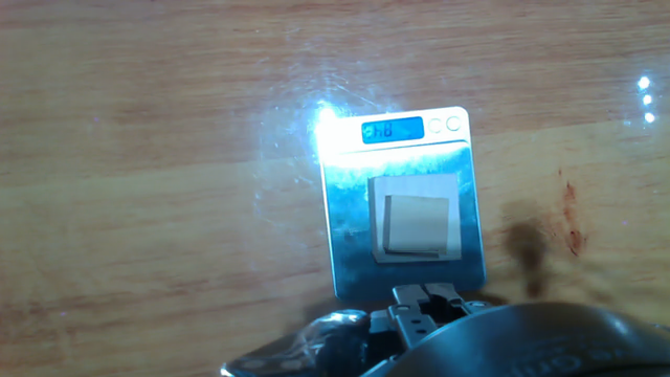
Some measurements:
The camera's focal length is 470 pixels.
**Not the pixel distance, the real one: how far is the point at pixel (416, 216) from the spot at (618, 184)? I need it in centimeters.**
Roughly 18.4 centimeters.

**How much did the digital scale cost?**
The photo can't show its price.

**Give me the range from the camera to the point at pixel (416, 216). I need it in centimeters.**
24.5 centimeters from the camera.

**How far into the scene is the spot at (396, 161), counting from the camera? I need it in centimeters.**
Around 32.4 centimeters.

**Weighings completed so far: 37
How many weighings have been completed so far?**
37 weighings

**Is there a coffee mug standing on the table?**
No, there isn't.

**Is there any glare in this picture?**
Yes, a bright glare by the scale's corner.

